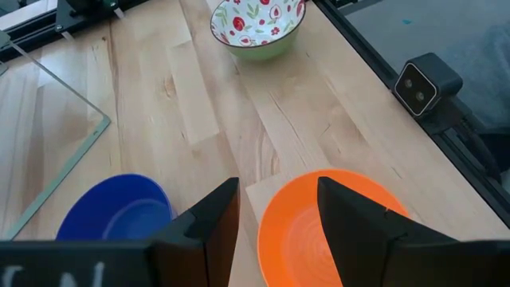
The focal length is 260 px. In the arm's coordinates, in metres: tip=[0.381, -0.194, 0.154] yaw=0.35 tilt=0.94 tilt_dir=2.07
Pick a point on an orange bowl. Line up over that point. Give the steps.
Orange bowl: pixel (296, 263)
Where the gripper would land: (301, 255)
Error right in the image ≈ -0.005 m
Error up in the image ≈ -0.007 m
Image right, in the arm's axes = (cos(yaw), sin(yaw)) = (cos(0.35), sin(0.35)) = (0.939, 0.343)
Image up, in the arm's axes = (-sin(yaw), cos(yaw)) = (-0.343, 0.939)
Move = error right × image right + error up × image up = -0.005 × (0.939, 0.343) + (-0.007) × (-0.343, 0.939) = (-0.002, -0.008) m
Target = tip + move = (0.381, -0.194) + (-0.002, -0.008) = (0.379, -0.202) m
Distance to move = √((-0.002)² + (-0.008)²) = 0.008 m
Lined up before the move (within 0.02 m)? 0.008 < 0.02, so yes
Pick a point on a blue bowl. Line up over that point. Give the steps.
Blue bowl: pixel (123, 210)
Where the gripper would land: (301, 255)
Error right in the image ≈ -0.191 m
Error up in the image ≈ 0.053 m
Image right, in the arm's axes = (cos(yaw), sin(yaw)) = (cos(0.35), sin(0.35)) = (0.939, 0.343)
Image up, in the arm's axes = (-sin(yaw), cos(yaw)) = (-0.343, 0.939)
Move = error right × image right + error up × image up = -0.191 × (0.939, 0.343) + 0.053 × (-0.343, 0.939) = (-0.198, -0.016) m
Target = tip + move = (0.381, -0.194) + (-0.198, -0.016) = (0.183, -0.210) m
Distance to move = √((-0.198)² + (-0.016)²) = 0.199 m
Lined up before the move (within 0.02 m)? 0.199 ≥ 0.02, so no
